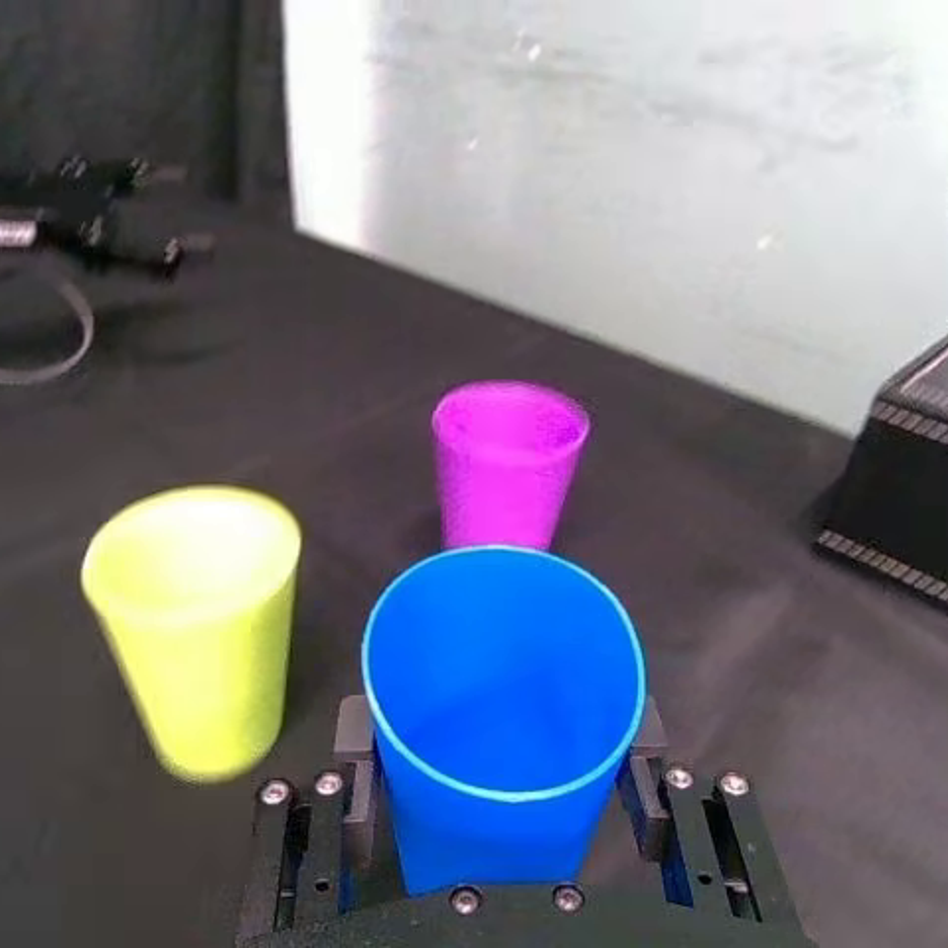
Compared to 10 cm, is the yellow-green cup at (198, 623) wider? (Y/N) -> N
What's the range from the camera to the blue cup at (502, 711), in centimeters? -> Maybe 20.0 cm.
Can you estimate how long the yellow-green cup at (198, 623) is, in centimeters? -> It's about 9.7 cm long.
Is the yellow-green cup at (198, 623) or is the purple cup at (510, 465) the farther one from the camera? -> That would be the purple cup.
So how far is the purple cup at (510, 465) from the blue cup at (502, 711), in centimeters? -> Roughly 12.1 cm in a straight line.
